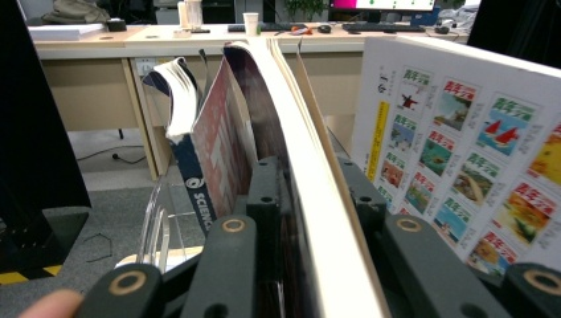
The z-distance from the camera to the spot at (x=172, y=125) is 8 centimeters.
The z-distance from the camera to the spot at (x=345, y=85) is 155 centimeters.
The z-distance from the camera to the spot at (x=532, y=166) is 15 centimeters.
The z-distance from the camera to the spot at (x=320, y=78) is 150 centimeters.
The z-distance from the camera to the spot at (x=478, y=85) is 17 centimeters.
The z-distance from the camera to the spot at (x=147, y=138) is 149 centimeters.
